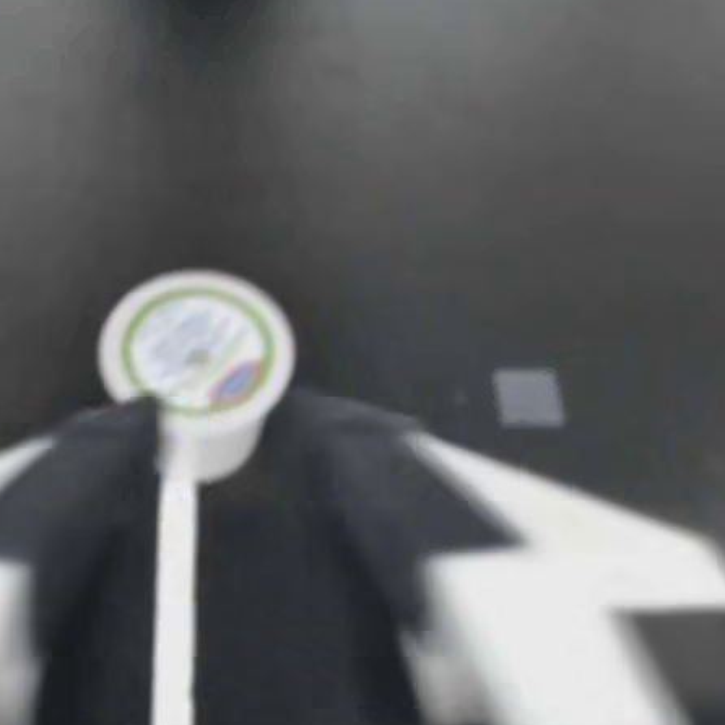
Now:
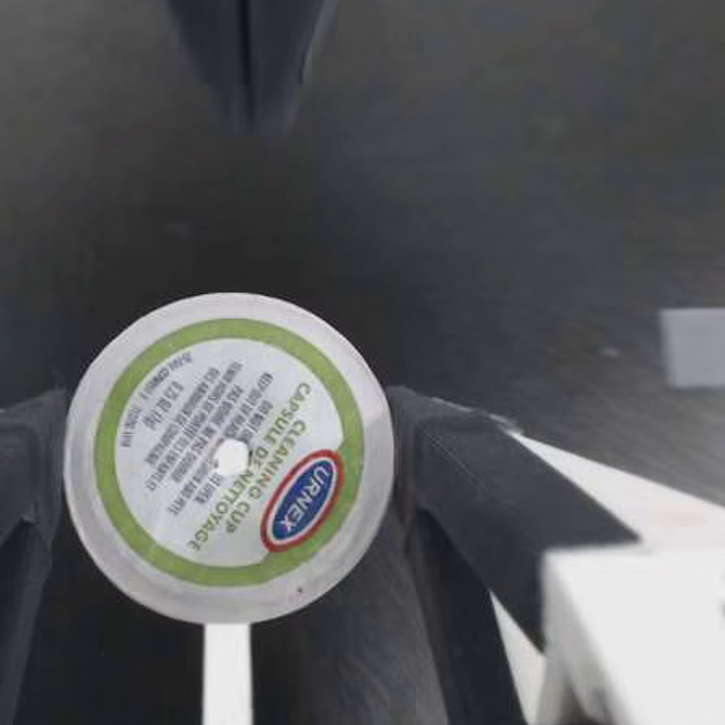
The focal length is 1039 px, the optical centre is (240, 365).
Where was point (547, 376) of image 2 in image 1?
[413, 414]
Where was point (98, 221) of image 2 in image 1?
[91, 304]
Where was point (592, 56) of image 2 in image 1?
[445, 206]
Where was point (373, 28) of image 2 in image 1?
[291, 185]
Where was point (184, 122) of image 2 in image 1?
[156, 241]
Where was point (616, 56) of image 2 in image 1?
[462, 207]
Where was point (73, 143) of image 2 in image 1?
[76, 253]
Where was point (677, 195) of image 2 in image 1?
[505, 297]
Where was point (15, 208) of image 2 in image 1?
[31, 294]
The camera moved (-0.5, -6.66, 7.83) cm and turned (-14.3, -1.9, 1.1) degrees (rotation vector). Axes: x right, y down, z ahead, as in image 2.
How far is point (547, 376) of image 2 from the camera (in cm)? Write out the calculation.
In image 1: (413, 414)
Lens distortion: small
With the camera's turn undone = (413, 414) rotated by (14.3, 1.9, -1.1) degrees = (451, 147)
Parallax in y = 147 − 376 = -229 px
Pixels from centre = 147 − 365 = -218 px
Depth = (focal length × move down − pixels from centre × move ahead) / parallax = (1039 × (-6.66) − (-218) × 7.83) / (-229) = (-6919.74 − (-1706.94)) / (-229) = -5212.8 / (-229) = 22.8 cm
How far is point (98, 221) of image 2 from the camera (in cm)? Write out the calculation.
In image 1: (91, 304)
Lens distortion: small
With the camera's turn undone = (91, 304) rotated by (14.3, 1.9, -1.1) degrees = (116, 38)
Parallax in y = 38 − 221 = -183 px
Pixels from centre = 38 − 365 = -327 px
Depth = (focal length × move down − pixels from centre × move ahead) / parallax = (1039 × (-6.66) − (-327) × 7.83) / (-183) = (-6919.74 − (-2560.41)) / (-183) = -4359.33 / (-183) = 23.8 cm
